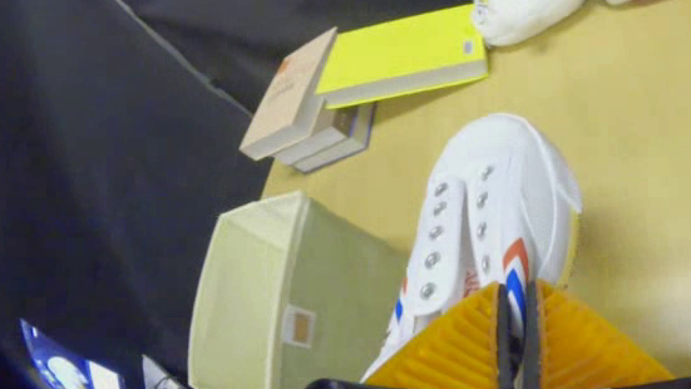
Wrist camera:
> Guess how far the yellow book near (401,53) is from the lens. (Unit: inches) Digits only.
22.6
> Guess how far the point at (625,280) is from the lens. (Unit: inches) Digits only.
10.6
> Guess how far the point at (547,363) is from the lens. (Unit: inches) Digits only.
3.5
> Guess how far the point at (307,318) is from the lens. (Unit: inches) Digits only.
13.4
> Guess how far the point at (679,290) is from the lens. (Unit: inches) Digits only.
8.9
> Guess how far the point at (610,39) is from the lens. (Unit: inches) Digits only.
14.9
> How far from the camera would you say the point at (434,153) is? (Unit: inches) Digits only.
21.0
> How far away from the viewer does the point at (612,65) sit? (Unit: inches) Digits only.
14.3
